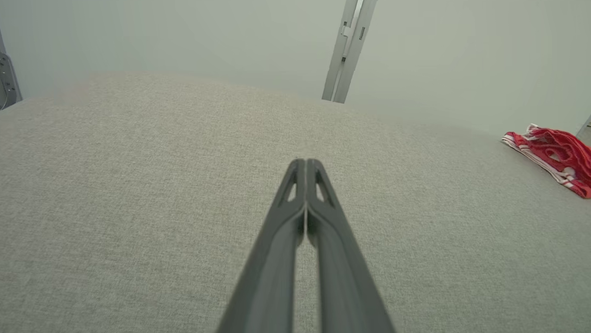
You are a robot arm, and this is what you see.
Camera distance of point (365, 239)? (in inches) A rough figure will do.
approx. 10 in
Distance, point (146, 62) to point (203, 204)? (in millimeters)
approx. 750 mm
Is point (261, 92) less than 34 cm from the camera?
no
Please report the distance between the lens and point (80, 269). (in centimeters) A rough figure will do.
approx. 18 cm
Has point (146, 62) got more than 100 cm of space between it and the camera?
no
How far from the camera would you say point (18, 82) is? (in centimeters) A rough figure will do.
approx. 81 cm
